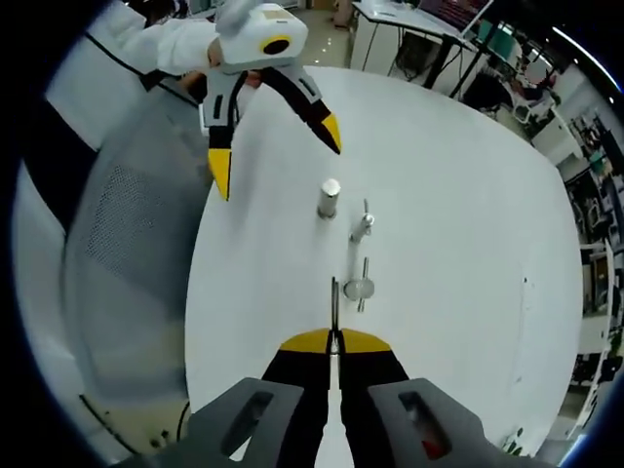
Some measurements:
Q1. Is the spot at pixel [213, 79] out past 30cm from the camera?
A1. No

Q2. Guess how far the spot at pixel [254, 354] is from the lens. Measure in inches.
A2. 8in

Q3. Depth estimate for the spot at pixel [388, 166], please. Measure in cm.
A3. 30cm

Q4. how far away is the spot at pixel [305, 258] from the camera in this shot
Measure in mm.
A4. 251mm

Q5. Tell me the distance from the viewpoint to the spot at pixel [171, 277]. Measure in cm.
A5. 25cm

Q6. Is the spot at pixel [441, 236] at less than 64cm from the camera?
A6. Yes

